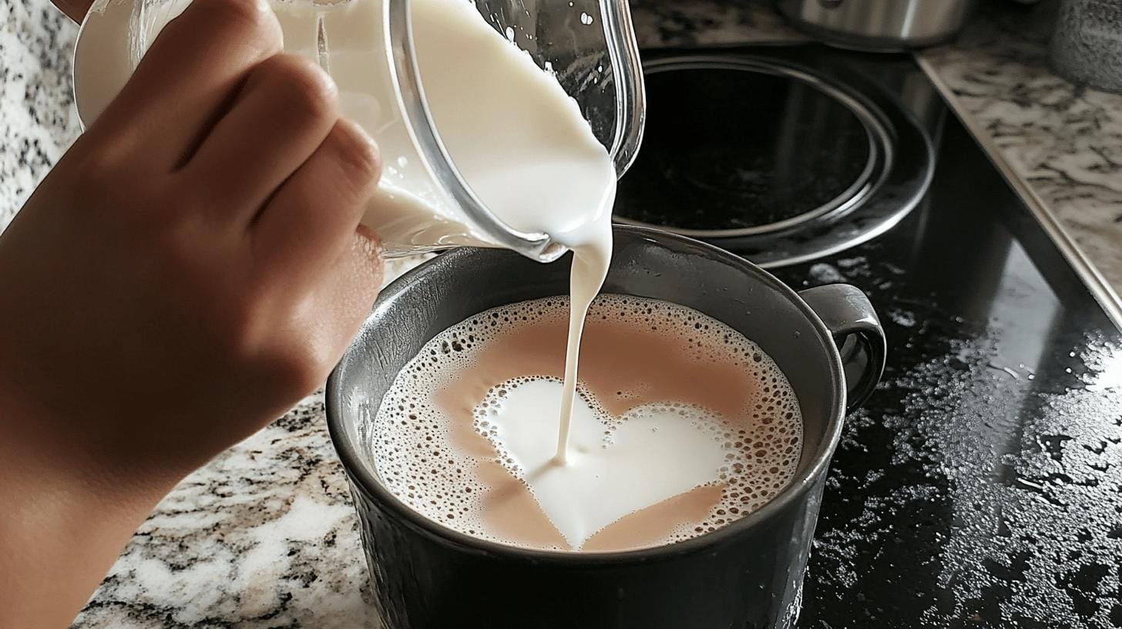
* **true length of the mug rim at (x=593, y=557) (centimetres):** 11
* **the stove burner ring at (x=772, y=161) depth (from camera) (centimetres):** 66
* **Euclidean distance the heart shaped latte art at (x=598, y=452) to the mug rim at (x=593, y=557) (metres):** 0.08
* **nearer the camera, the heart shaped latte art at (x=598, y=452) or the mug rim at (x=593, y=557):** mug rim
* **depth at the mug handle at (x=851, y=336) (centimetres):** 45
